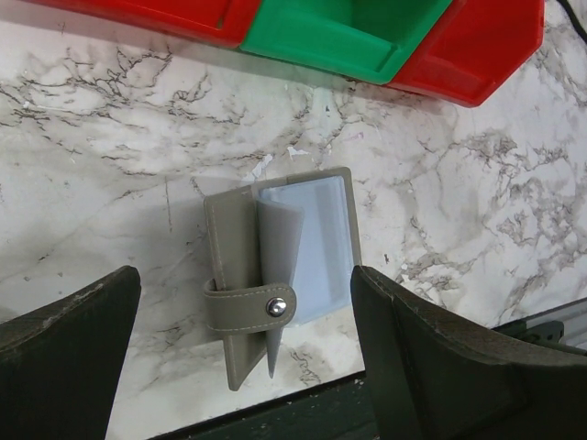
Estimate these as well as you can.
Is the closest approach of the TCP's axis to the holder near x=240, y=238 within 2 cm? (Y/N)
N
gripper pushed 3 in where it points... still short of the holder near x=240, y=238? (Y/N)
N
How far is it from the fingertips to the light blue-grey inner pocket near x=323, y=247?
The gap from the gripper tips to the light blue-grey inner pocket near x=323, y=247 is around 13.7 cm.
